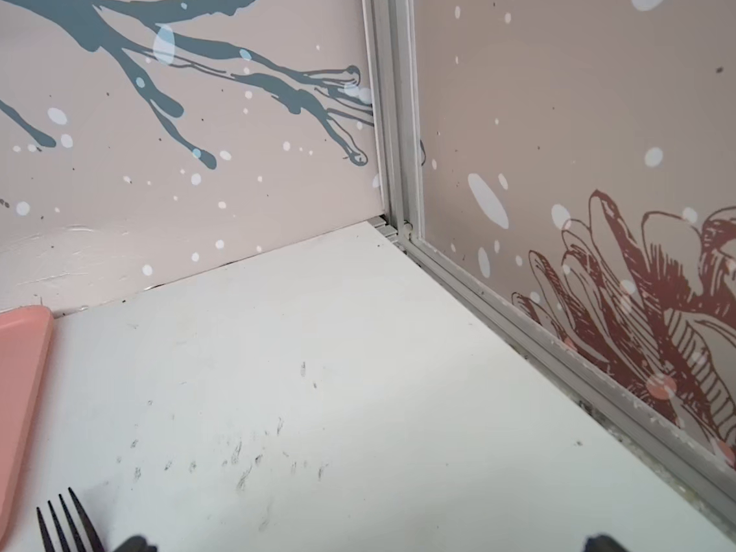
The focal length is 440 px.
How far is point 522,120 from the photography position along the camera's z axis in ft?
1.154

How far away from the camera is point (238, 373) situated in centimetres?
31.7

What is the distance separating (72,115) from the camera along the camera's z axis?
1.288 ft

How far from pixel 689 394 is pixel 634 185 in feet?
0.426

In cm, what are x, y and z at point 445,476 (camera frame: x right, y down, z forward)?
(4.3, 10.3, 23.5)

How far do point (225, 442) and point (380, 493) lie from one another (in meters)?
0.103

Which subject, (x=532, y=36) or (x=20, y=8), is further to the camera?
(x=20, y=8)

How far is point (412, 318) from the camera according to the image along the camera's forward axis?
0.359 m

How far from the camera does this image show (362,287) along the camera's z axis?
40.2 cm

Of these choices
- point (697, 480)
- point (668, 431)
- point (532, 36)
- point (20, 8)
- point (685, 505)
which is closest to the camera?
point (685, 505)

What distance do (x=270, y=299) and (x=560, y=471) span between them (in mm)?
265

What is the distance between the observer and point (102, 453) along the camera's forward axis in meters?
0.263

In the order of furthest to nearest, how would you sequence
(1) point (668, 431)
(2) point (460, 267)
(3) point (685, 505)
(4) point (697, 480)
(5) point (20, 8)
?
(2) point (460, 267) > (5) point (20, 8) > (1) point (668, 431) > (4) point (697, 480) > (3) point (685, 505)

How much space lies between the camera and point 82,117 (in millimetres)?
396

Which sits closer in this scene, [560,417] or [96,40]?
[560,417]

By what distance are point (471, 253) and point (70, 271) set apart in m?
0.407

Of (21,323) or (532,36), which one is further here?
(21,323)

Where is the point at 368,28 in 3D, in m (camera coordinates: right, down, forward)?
(0.000, -0.232, 0.460)

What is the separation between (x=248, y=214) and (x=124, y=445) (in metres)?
0.271

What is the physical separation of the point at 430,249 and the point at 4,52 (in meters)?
0.420

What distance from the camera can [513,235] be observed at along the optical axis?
1.309 ft

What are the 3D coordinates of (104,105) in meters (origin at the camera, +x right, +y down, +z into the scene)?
(-0.237, -0.142, 0.399)

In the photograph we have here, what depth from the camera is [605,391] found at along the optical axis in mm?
310
